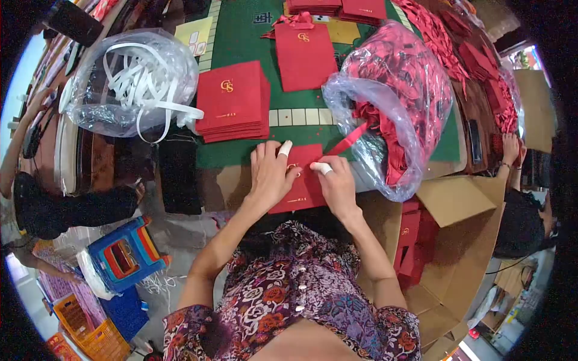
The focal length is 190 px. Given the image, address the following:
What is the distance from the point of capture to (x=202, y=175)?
0.424m

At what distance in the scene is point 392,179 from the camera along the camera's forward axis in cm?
38.3

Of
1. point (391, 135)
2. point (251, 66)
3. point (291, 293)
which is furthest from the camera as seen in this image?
point (391, 135)

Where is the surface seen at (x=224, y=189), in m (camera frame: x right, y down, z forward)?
(-0.133, 0.025, 0.426)

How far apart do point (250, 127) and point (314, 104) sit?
16.6 centimetres

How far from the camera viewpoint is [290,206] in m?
0.424

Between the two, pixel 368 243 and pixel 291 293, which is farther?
pixel 368 243

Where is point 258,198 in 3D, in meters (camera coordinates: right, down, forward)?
(-0.041, 0.036, 0.347)

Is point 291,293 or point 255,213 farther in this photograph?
point 255,213

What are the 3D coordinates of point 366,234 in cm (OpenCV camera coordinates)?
(18.2, 11.7, 35.1)

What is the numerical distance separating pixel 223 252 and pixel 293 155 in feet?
0.833

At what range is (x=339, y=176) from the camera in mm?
352

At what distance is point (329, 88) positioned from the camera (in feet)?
1.216

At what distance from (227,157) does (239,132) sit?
0.085 meters

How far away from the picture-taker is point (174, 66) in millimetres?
237

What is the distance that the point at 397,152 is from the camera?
1.192ft

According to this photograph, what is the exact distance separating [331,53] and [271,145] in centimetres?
28.2

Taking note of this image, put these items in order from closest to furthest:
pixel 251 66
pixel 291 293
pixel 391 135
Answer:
pixel 291 293 → pixel 251 66 → pixel 391 135

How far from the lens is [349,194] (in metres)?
0.350

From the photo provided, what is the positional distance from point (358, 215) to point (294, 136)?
22.0 centimetres

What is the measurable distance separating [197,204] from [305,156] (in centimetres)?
28.9

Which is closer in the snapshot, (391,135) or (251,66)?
(251,66)

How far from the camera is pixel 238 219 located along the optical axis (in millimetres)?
344
